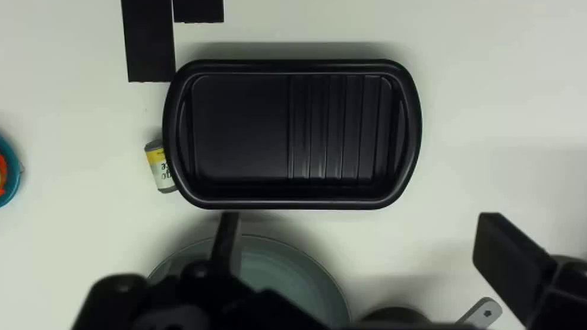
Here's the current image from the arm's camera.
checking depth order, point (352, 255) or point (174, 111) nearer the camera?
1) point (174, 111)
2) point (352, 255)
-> 1
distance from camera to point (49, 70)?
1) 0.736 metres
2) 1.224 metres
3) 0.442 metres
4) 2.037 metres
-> 3
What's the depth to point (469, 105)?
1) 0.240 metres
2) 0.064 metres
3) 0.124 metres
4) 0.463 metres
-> 4
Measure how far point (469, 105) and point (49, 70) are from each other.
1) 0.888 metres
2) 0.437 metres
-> 2
